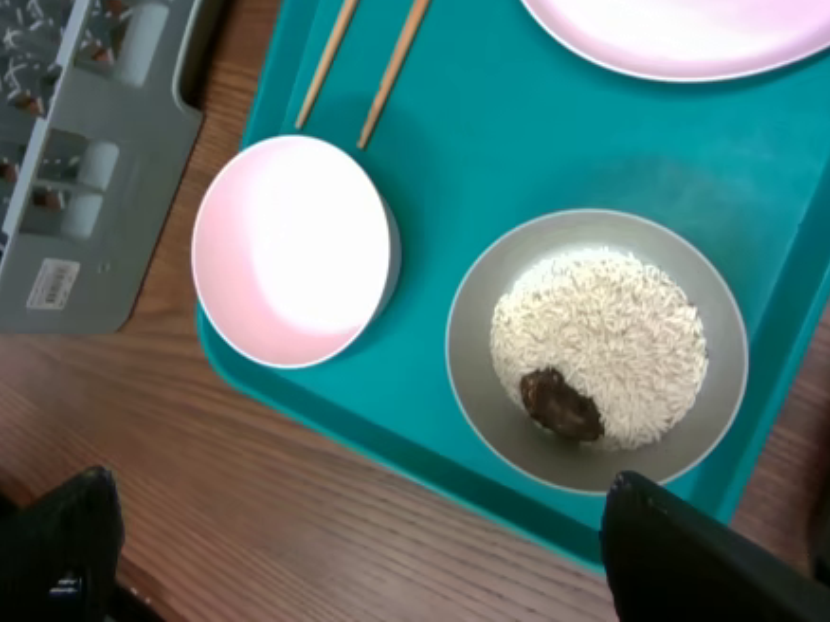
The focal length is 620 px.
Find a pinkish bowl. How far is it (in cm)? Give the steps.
Location: (294, 239)
Endpoints: (216, 176), (364, 325)
Apparent size = √((364 - 216)² + (325 - 176)²) = 210 px
True size ≈ 11.5 cm
Distance = focal length · true size / apparent size = 620 · 11.5 / 210 = 34.0 cm
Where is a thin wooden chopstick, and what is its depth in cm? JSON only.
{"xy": [391, 73], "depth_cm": 33.7}
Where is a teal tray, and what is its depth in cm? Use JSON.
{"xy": [522, 135], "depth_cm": 31.2}
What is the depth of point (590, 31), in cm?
29.1
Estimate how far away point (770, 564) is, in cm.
6.5
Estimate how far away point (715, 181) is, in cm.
27.6
